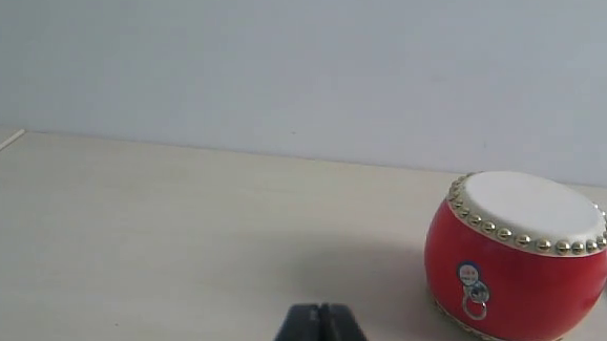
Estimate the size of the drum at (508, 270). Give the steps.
Physical size ~ 14.3 cm
Edges: (477, 335), (553, 182)
Apparent size = sqrt((553 - 477)**2 + (335 - 182)**2) = 171 px
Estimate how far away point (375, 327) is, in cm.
41.6
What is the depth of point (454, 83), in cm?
63.5
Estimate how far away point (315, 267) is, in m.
0.480
